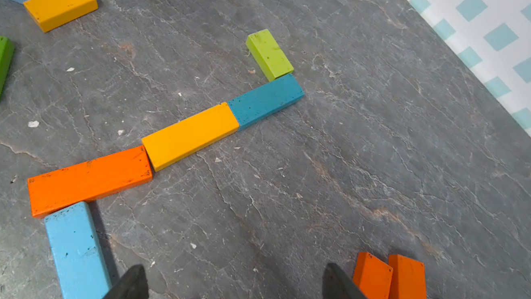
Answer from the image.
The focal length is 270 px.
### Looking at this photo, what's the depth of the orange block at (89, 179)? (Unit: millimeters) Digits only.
222

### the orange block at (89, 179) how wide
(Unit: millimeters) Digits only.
31

